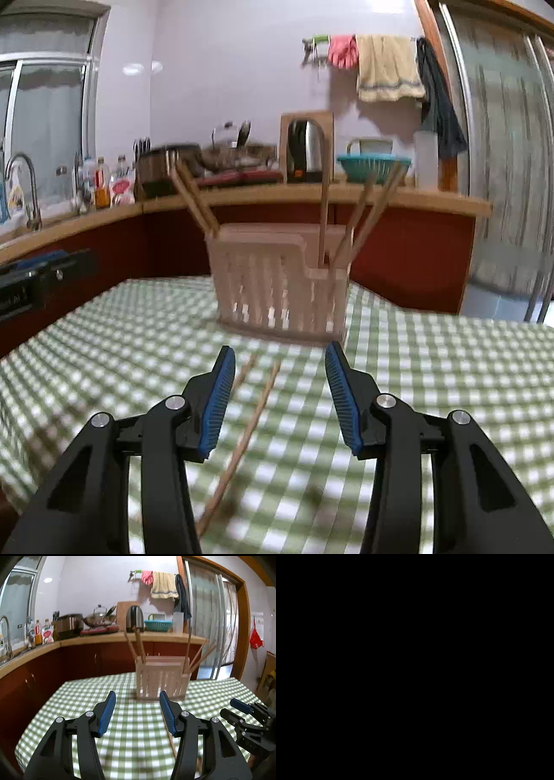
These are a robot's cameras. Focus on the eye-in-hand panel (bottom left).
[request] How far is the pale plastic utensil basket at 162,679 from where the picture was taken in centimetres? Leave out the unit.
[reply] 31.1
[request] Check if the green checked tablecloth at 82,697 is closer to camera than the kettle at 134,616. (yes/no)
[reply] Yes.
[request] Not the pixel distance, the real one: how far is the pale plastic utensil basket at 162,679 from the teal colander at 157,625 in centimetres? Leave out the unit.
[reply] 70.2
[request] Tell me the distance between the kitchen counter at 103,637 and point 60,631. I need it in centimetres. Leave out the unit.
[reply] 47.6
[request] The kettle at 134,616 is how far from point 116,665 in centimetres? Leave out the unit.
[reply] 39.0
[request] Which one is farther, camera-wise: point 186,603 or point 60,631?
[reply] point 186,603
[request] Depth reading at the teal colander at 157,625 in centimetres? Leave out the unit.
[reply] 87.3
